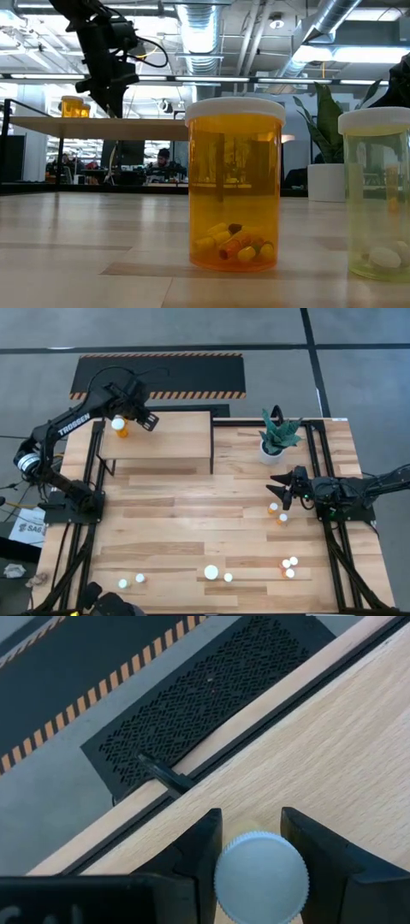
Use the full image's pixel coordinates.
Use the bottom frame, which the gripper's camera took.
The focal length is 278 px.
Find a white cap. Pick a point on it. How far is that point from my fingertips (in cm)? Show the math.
Where the fingertips would meet: pixel (251, 821), depth ≈ 11.0 cm
White cap: pixel (261, 851), depth ≈ 7.4 cm
Forward = object depth − fingertip depth = 7.4 − 11.0 = -3.6 cm
Right of the fingertips ≈ -0.1 cm
Down from the fingertips ≈ 0.2 cm
Straight-line distance = √(forward² + right² + down²) = √((-3.6)² + (-0.1)² + 0.2²) = 3.6 cm
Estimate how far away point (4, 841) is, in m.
1.238
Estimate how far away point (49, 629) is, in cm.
135.4
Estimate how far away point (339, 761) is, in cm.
14.2
